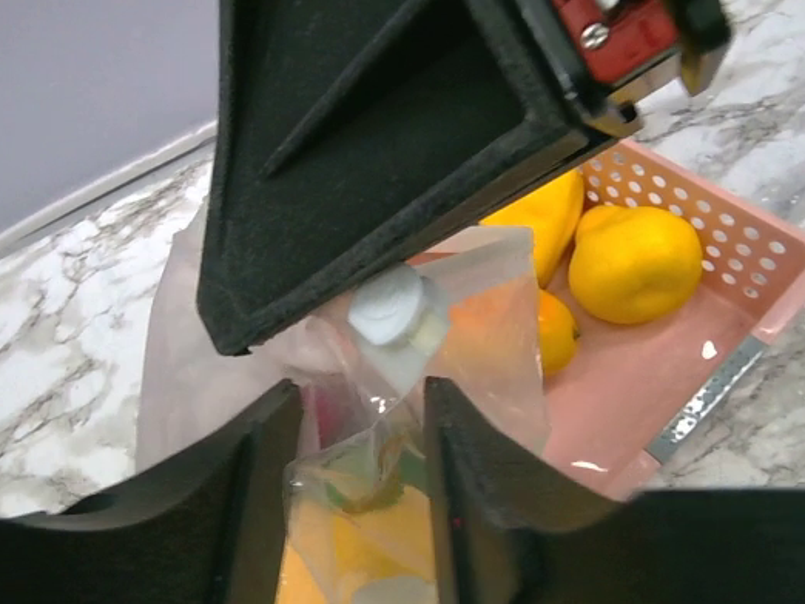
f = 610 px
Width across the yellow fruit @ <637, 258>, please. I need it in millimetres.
72 mm wide.

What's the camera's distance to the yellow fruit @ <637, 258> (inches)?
About 13.5 in.

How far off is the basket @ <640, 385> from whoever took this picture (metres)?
0.375 m from the camera.

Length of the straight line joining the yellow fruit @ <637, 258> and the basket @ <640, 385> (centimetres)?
I'd say 8.5 cm.

